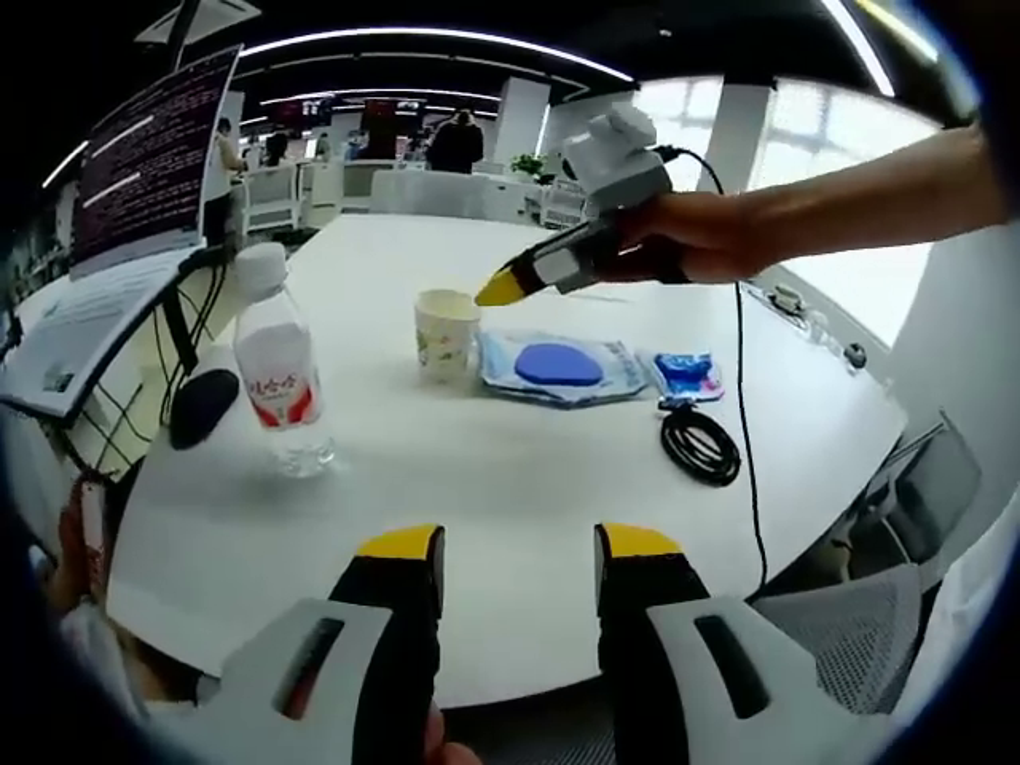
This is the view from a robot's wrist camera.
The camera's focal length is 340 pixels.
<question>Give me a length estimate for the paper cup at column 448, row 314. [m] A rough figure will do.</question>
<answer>0.10m</answer>
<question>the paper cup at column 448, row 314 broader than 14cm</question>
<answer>no</answer>
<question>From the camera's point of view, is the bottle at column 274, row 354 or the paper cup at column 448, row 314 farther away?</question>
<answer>the paper cup</answer>
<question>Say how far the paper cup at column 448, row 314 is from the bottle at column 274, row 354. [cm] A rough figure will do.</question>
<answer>20cm</answer>
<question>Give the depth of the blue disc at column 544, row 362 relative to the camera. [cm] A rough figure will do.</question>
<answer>40cm</answer>
